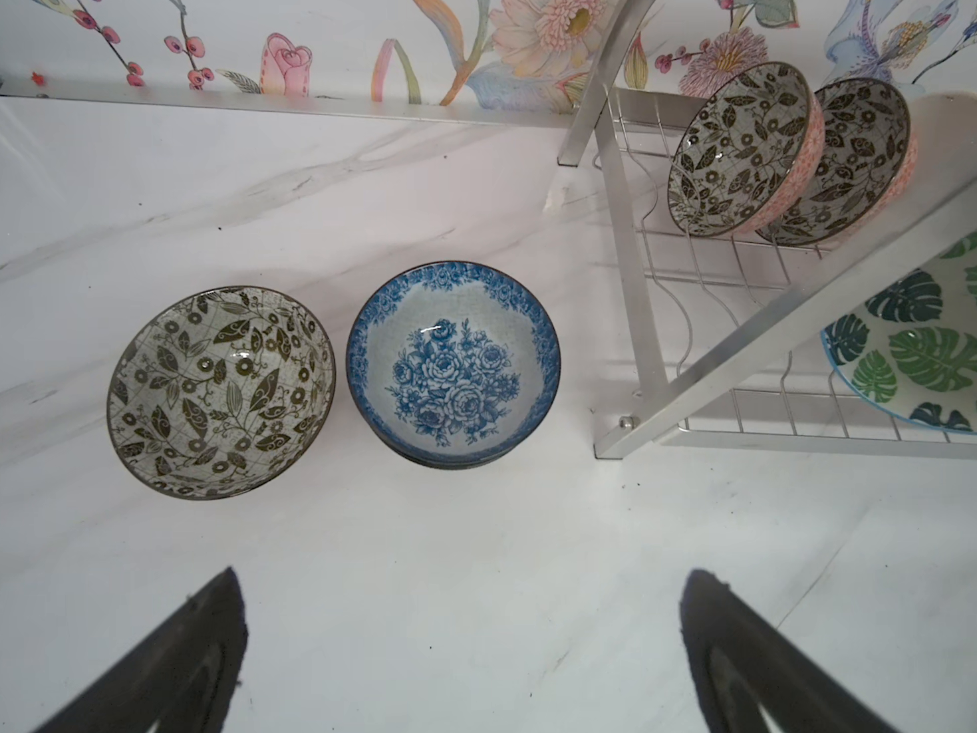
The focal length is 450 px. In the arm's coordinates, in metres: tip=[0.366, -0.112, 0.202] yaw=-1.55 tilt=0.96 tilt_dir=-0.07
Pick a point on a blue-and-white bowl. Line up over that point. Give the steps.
Blue-and-white bowl: at (451, 363)
Going straight down, the gripper lands at: (424, 599)
Offset right in the picture ≈ 0.012 m
Offset up in the picture ≈ 0.128 m
Picture right, in the arm's axes = (cos(yaw), sin(yaw)) = (cos(-1.55), sin(-1.55)) = (0.021, -1.000)
Picture up, in the arm's axes = (-sin(yaw), cos(yaw)) = (1.000, 0.021)
Move = offset right × picture right + offset up × picture up = 0.012 × (0.021, -1.000) + 0.128 × (1.000, 0.021) = (0.128, -0.009) m
New position = tip + move = (0.366, -0.112) + (0.128, -0.009) = (0.494, -0.121) m
Distance to move = √(0.128² + (-0.009)²) = 0.128 m
Lined up to begin with (within 0.02 m)? 0.128 ≥ 0.02, so no
